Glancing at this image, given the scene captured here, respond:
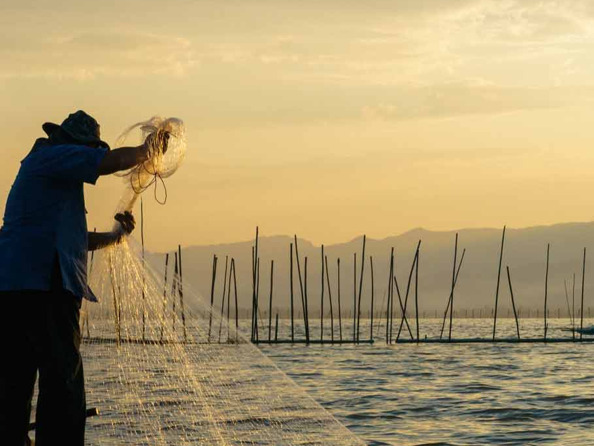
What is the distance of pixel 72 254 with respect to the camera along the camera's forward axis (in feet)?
26.2

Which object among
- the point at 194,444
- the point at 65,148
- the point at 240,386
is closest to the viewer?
the point at 65,148

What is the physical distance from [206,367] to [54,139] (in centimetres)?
271

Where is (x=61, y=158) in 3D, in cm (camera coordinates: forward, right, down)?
(773, -145, -40)

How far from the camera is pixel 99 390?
19.8m

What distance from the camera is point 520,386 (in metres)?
22.8

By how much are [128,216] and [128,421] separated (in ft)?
19.6

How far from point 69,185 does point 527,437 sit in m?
6.98

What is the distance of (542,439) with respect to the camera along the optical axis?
13.0 meters

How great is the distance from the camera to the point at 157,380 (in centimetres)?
2094

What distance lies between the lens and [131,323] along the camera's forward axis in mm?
9619

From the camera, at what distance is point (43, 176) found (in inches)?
308

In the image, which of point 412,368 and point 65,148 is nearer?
point 65,148

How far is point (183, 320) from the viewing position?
30.9 feet

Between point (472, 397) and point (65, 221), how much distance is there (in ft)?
41.0

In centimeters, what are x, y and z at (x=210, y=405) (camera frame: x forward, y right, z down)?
(1561, -109, 230)

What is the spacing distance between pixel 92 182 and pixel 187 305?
1.73 metres

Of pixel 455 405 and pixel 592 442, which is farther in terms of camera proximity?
pixel 455 405

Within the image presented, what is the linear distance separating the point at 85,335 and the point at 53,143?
296 centimetres

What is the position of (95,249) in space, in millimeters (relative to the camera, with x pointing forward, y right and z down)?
(8582, -1381, 183)

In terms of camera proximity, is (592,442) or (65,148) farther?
(592,442)

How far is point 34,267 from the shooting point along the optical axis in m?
7.85

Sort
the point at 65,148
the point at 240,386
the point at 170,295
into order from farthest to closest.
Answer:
the point at 240,386, the point at 170,295, the point at 65,148
